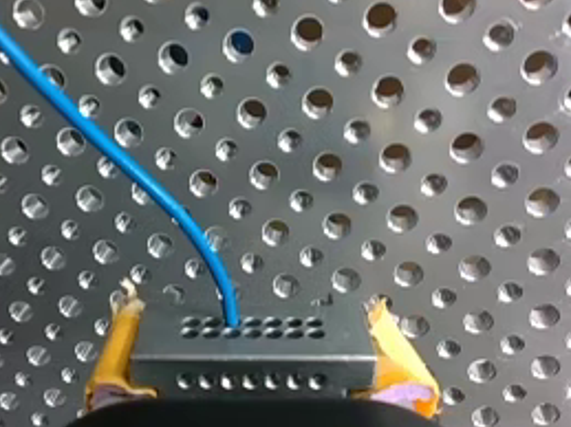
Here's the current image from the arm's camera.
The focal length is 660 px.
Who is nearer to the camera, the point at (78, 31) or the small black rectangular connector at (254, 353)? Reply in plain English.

Between the point at (78, 31) and the small black rectangular connector at (254, 353), the one that comes first in depth is the small black rectangular connector at (254, 353).

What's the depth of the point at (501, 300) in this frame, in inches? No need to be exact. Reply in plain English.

The point at (501, 300) is at a depth of 9 inches.

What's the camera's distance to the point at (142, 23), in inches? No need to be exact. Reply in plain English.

From the viewpoint of this photo, the point at (142, 23) is 8 inches away.

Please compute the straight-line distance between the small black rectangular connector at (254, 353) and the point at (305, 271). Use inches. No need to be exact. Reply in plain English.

The small black rectangular connector at (254, 353) and the point at (305, 271) are 4 inches apart.

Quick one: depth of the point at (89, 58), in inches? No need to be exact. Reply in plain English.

Measured from the camera, the point at (89, 58) is 8 inches away.

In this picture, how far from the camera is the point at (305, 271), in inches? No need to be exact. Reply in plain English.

Looking through the camera, the point at (305, 271) is about 9 inches away.

